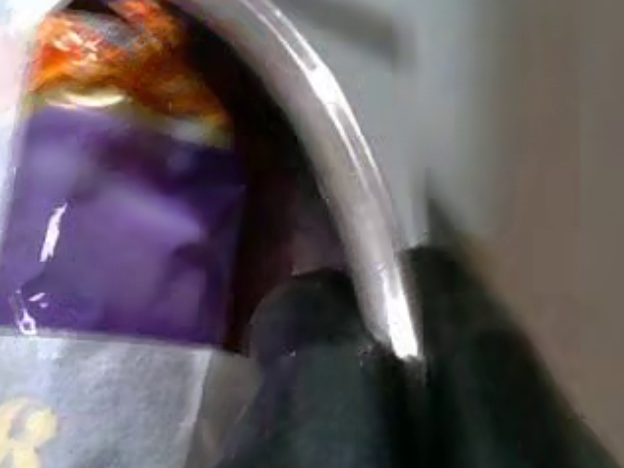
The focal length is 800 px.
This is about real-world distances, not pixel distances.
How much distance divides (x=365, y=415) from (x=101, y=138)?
0.07 m

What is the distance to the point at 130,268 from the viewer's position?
0.11 metres

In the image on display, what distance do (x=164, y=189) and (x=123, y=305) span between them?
18 mm

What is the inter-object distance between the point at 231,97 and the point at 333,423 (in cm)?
7.1

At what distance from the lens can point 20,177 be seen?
11.3 centimetres

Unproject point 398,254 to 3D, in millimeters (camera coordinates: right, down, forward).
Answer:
(10, 2, 88)

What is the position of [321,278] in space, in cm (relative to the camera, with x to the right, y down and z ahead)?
(0.1, 0.6, 9.9)

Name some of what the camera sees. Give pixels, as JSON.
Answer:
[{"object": "round clear container", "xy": [349, 211]}]

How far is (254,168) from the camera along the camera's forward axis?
0.406 feet

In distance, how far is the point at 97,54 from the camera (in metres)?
0.12

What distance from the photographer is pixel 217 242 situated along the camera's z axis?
0.380 feet

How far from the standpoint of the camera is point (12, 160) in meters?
0.11

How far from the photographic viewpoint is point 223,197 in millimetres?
119

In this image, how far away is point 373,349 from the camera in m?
0.08
